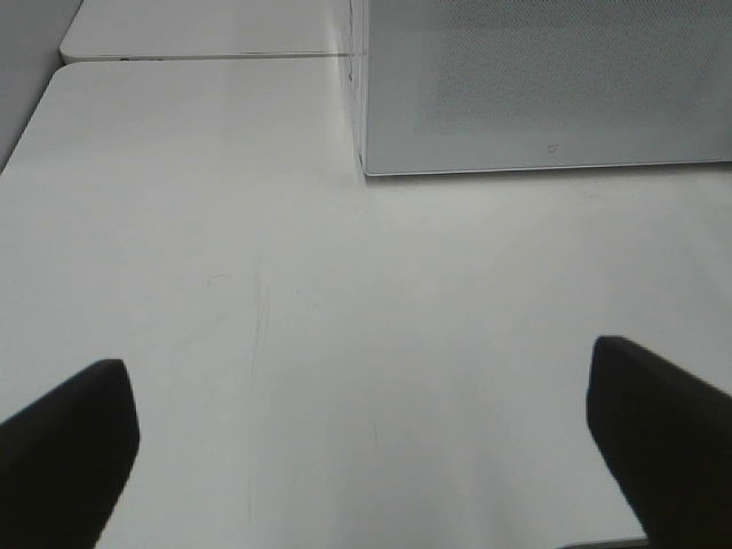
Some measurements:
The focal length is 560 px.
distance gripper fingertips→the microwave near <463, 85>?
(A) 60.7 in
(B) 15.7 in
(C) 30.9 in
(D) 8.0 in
(B) 15.7 in
